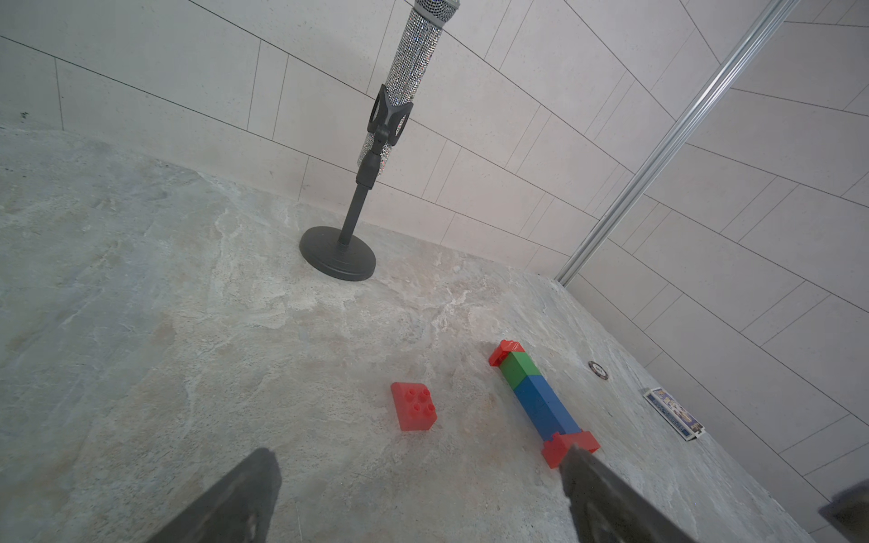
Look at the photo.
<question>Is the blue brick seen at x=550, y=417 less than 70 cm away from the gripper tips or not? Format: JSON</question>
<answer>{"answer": true}</answer>
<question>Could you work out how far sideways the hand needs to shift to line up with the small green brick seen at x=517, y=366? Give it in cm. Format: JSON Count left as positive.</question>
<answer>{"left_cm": -12.8}</answer>
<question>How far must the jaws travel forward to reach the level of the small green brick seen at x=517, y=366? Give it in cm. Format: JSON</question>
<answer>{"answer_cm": 25.6}</answer>
